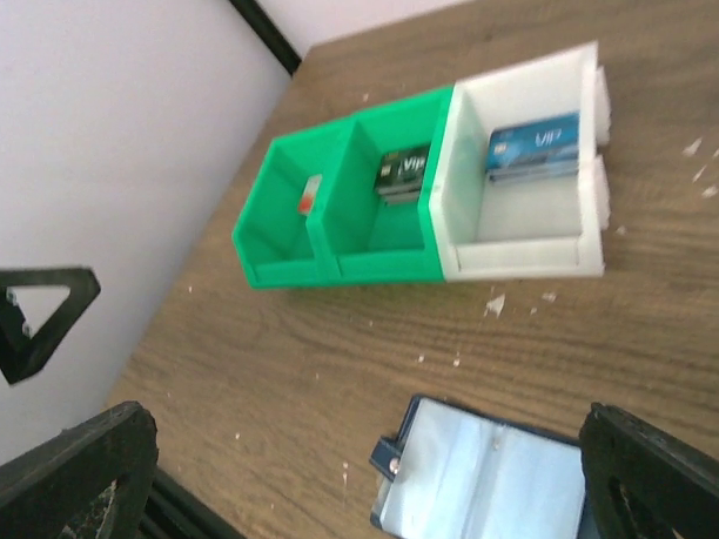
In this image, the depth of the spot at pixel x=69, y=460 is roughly 7.0 centimeters.
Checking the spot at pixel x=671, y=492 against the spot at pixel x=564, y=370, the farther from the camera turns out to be the spot at pixel x=564, y=370.
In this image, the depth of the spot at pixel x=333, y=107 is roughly 68.6 centimeters.
